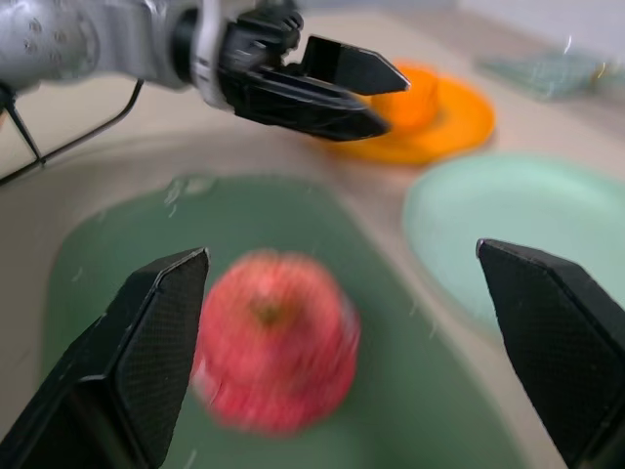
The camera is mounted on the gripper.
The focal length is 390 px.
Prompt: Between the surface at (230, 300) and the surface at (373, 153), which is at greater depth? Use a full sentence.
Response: Out of the surface at (230, 300) and the surface at (373, 153), the one further from the camera is the surface at (373, 153).

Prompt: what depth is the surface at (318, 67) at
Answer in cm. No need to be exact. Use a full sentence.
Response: The range from the camera to the surface at (318, 67) is 28 centimetres.

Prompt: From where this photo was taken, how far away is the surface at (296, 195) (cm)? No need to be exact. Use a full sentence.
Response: From where the picture was taken, the surface at (296, 195) is about 32 centimetres away.

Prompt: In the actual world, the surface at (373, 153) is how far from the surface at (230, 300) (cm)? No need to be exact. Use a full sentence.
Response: The real-world distance between the surface at (373, 153) and the surface at (230, 300) is approximately 23 centimetres.

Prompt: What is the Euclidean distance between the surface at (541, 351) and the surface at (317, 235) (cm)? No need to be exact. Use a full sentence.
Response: The 3D distance between the surface at (541, 351) and the surface at (317, 235) comes to 21 centimetres.

